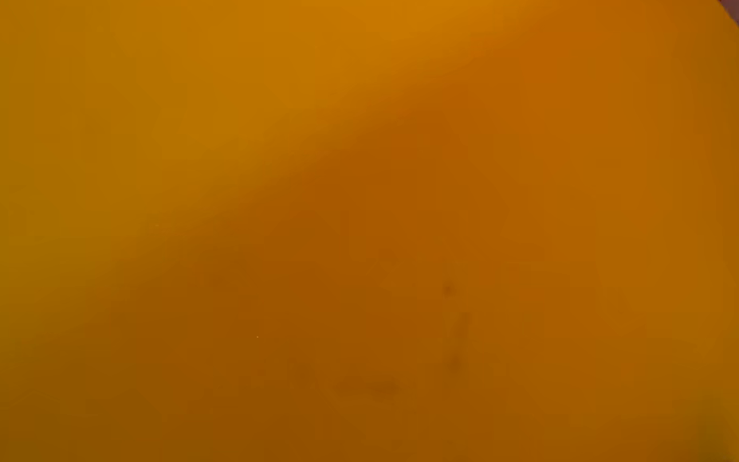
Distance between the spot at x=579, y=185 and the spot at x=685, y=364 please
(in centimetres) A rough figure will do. 4 cm
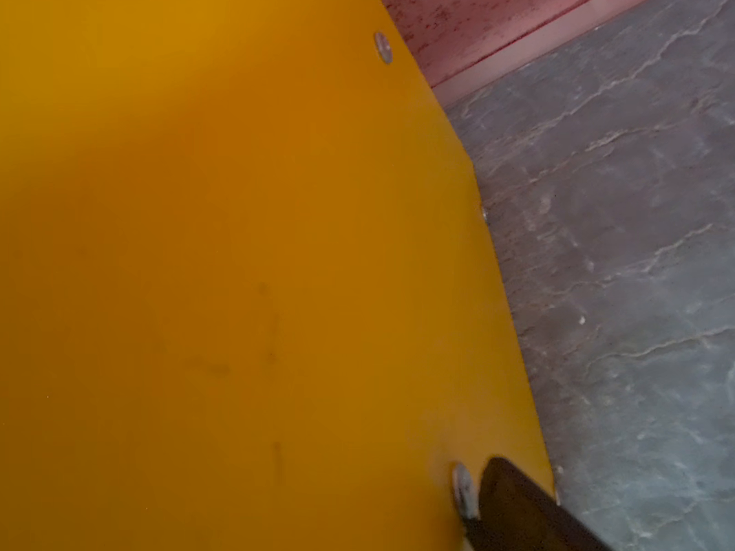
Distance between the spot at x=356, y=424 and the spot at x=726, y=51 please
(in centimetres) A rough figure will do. 27 cm
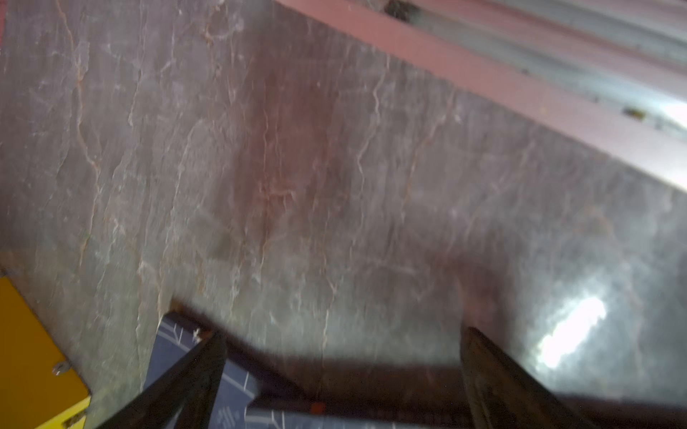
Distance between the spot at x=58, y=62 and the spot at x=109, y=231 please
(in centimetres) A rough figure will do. 13 cm
